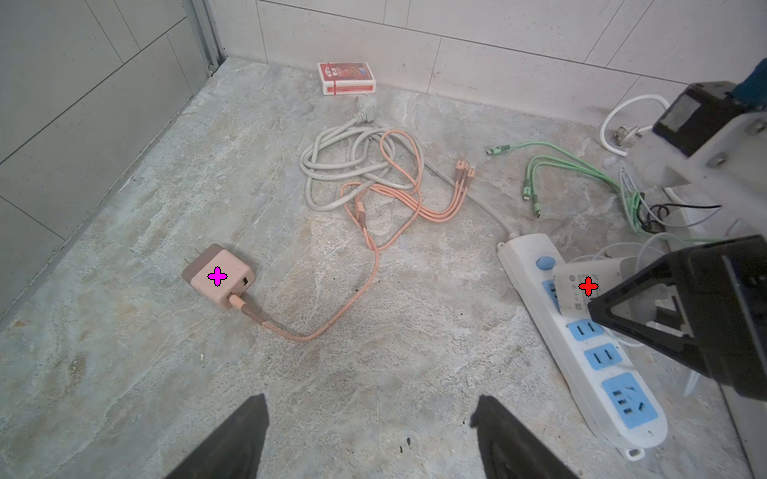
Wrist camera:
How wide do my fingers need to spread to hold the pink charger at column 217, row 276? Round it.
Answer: roughly 5 cm
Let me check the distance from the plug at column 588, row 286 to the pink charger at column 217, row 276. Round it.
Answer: roughly 33 cm
